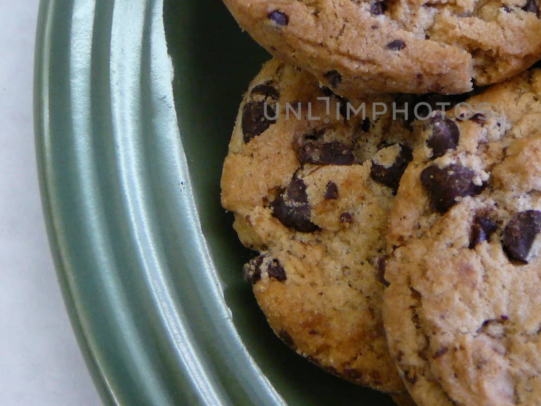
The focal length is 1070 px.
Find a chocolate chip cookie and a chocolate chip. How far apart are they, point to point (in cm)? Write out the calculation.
Chocolate chip cookie: pixel (316, 217), depth: about 16.8 cm
Chocolate chip: pixel (449, 186), depth: about 15.3 cm
Gap in the image plane: about 2.1 cm
Depth gap = 16.8 - 15.3 = 1.5 cm
Total distance = sqrt(gap in the image plane^2 + depth gap^2) = sqrt(2.1^2 + 1.5^2) = 2.6 cm
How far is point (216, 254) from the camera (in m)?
0.178
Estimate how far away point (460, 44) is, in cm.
15.8
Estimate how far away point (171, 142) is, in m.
0.180
